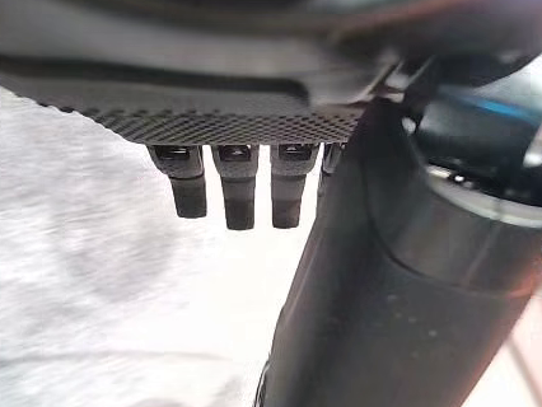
(1) How much distance separates the camera from the point at column 6, row 143?
Solution: 47.9 centimetres
(2) What depth would a depth sensor at the camera report for the point at column 37, row 168?
Solution: 49.3 centimetres
(3) Need the closer of the point at column 280, row 159 and the point at column 395, row 177 to the camera.
Solution: the point at column 395, row 177
(4) Does the point at column 154, row 327 appear deeper in the image than the point at column 316, row 336? Return a boolean.
Solution: true
